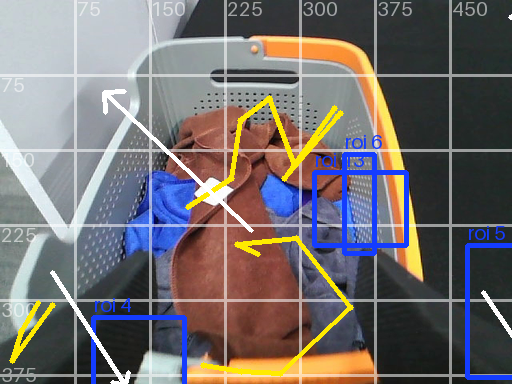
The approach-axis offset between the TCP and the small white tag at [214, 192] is 273 mm.
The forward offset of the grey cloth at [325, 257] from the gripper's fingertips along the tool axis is 234 mm.
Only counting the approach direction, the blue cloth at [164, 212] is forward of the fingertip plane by 290 mm.
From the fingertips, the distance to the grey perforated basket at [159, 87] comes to 413 mm.
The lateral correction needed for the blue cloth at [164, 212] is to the left.
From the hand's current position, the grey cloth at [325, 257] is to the right.
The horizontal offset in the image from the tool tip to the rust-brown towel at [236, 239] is 14 mm left.
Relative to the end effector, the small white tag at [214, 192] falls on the left.
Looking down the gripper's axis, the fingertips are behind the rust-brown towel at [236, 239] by 224 mm.
